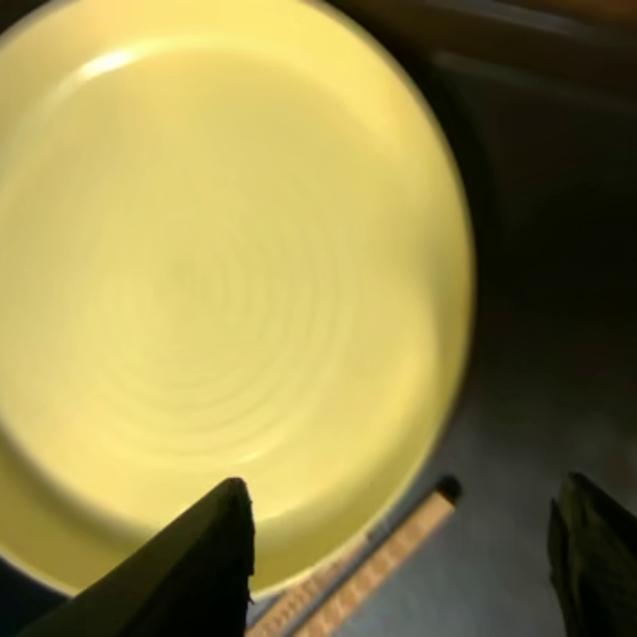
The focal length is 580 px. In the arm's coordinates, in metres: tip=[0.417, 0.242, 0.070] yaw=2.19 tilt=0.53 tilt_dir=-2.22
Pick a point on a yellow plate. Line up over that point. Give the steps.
Yellow plate: at (179, 264)
Where the gripper would land: (432, 461)
Offset right in the picture ~ -0.078 m
Offset up in the picture ~ 0.056 m
Picture right, in the arm's axes = (cos(yaw), sin(yaw)) = (cos(2.19), sin(2.19)) = (-0.580, 0.814)
Picture up, in the arm's axes = (-sin(yaw), cos(yaw)) = (-0.814, -0.580)
Move = offset right * picture right + offset up * picture up = -0.078 * (-0.580, 0.814) + 0.056 * (-0.814, -0.580) = (0.000, -0.096) m
Target = tip + move = (0.417, 0.242) + (0.000, -0.096) = (0.417, 0.146) m
Length of the move = sqrt(0.000**2 + (-0.096)**2) = 0.096 m
Lined up to begin with (within 0.02 m)? 0.096 >= 0.02, so no
